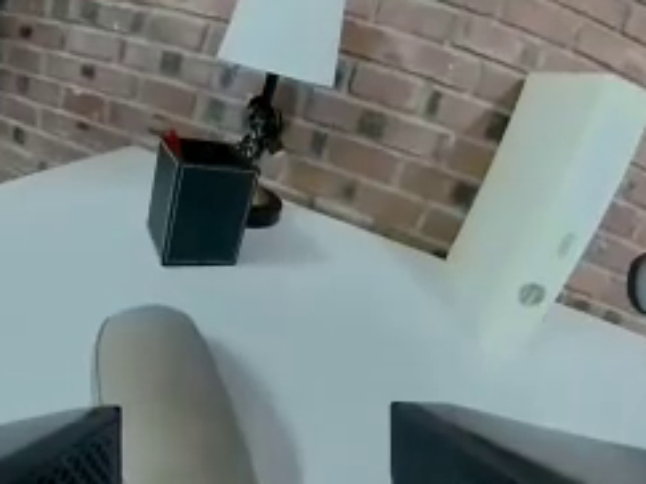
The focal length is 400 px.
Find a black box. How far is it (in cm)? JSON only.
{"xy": [203, 190], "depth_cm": 39.0}
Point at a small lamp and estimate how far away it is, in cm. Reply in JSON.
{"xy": [285, 27], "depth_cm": 45.6}
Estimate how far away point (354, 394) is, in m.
0.32
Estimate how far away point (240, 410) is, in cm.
27.5
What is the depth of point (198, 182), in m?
0.38
